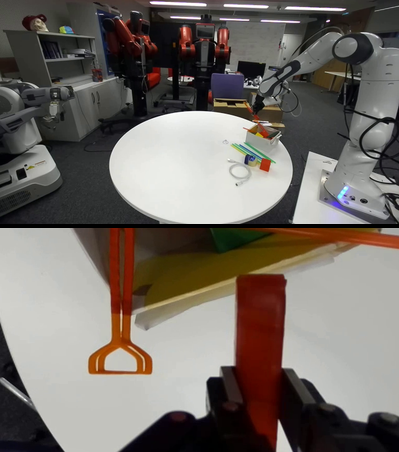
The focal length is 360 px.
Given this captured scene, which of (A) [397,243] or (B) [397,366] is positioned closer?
(A) [397,243]

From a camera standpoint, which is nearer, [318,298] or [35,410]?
[318,298]

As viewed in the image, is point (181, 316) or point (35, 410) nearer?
point (181, 316)

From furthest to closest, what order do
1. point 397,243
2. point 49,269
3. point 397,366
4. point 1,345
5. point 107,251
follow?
point 1,345 → point 397,366 → point 49,269 → point 107,251 → point 397,243

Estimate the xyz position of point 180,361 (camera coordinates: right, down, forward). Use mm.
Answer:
(-21, 24, 394)

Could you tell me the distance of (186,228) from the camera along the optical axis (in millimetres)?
314

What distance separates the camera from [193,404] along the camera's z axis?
43.1 centimetres

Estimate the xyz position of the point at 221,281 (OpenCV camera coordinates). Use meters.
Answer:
(0.015, -0.039, 0.239)

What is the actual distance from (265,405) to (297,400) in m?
0.02

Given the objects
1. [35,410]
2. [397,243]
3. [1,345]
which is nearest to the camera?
[397,243]

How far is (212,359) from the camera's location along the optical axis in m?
0.39

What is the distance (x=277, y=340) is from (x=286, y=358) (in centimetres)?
25.3

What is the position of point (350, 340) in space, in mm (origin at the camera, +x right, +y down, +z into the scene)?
(162, 1, 388)

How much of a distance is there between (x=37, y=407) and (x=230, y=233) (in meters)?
0.31

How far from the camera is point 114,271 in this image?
23.4cm

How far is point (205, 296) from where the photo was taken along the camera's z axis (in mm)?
245

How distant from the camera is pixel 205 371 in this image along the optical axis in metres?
0.40

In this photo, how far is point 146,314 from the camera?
256 mm

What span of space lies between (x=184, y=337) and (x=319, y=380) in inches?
6.61

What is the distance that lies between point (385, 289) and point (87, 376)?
0.33 m

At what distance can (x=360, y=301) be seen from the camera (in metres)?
0.36

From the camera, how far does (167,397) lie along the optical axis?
42.3 centimetres

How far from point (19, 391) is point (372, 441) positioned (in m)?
1.37
